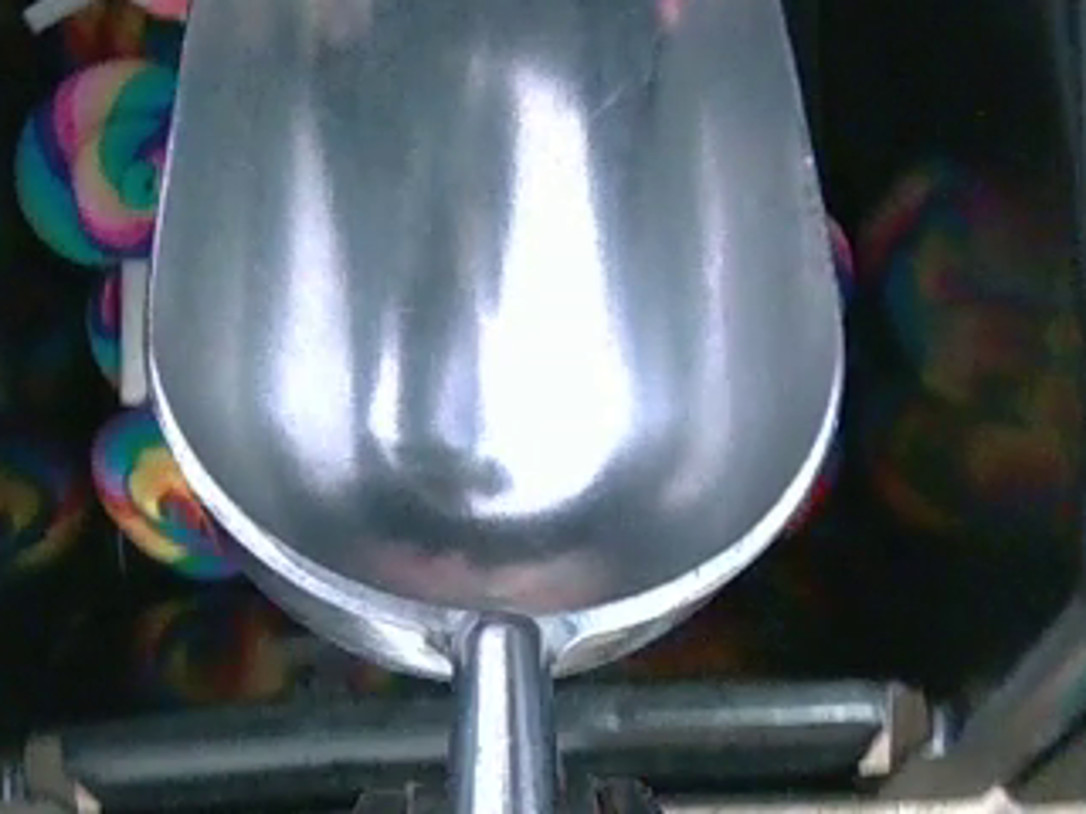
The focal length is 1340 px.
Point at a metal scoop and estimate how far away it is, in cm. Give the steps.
Position in the image: (497, 323)
Edges: (193, 483), (800, 500)
Size in the image = √((800 - 193)² + (500 - 483)²) = 607 px
Actual size ≈ 4.8 cm
Distance from the camera = focal length · actual size / size in the image = 1340 · 4.8 / 607 = 10.6 cm
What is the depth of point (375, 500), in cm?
10.6
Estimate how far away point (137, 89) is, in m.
0.157
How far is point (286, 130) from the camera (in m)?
0.121
